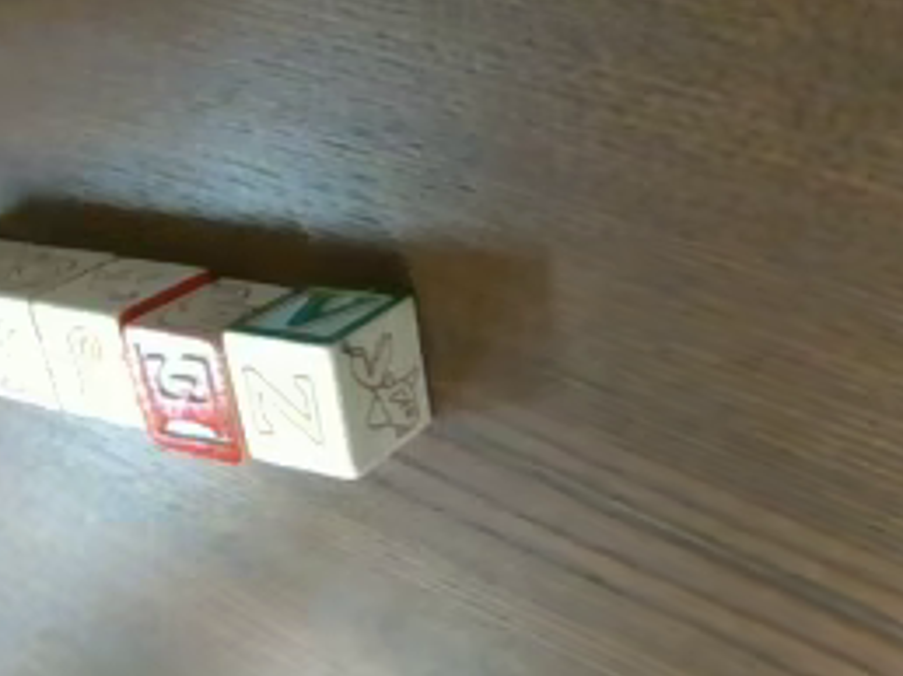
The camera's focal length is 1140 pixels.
> Would a ruler show the pale block near column 327, row 355 as wider than 2.8 in? Yes or no?
no
